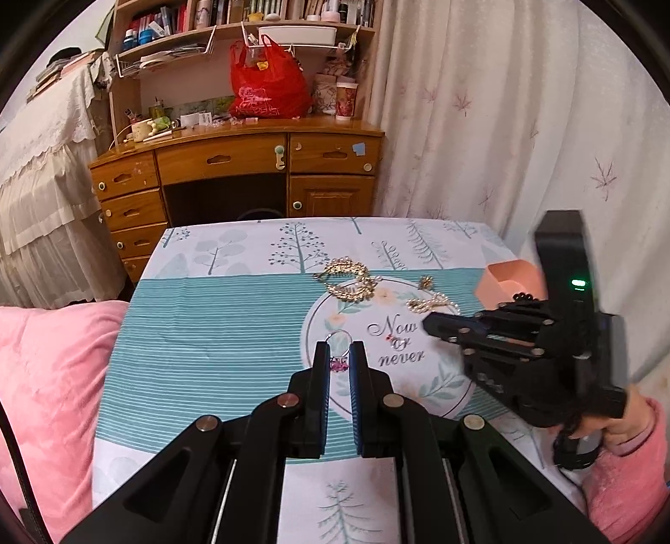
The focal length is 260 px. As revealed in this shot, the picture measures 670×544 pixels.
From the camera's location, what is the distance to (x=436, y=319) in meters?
0.210

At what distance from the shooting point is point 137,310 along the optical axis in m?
0.267

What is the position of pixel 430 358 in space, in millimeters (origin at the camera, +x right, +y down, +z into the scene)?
(105, 93, 262)

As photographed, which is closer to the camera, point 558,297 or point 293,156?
point 558,297

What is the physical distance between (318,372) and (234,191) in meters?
1.324

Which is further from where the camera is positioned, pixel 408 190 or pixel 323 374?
pixel 408 190

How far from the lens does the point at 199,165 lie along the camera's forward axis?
0.798 metres

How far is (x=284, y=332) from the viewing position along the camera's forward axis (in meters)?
0.273

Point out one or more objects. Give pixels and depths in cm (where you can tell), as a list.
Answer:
- pink blanket [47,378]
- earring [339,363]: 25.0 cm

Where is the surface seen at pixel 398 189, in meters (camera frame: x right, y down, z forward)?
(0.219, -0.290, 0.864)

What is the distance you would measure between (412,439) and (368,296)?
266 mm

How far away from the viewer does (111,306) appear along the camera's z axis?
41.9cm

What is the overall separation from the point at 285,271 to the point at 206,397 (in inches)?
7.55

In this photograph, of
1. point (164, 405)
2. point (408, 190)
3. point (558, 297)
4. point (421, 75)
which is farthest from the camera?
point (408, 190)

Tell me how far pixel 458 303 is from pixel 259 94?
97.5 centimetres

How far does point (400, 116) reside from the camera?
77.9 centimetres

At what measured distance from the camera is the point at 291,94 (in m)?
0.847

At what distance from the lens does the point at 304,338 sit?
269 millimetres
